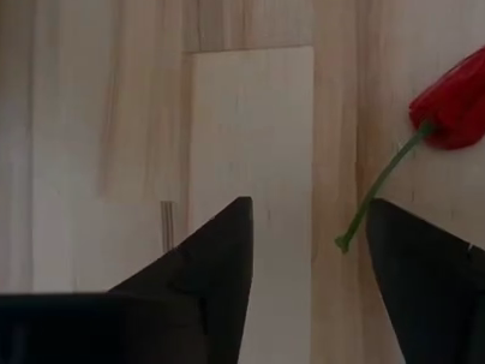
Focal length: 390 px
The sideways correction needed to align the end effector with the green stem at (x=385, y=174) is 1 inch right.
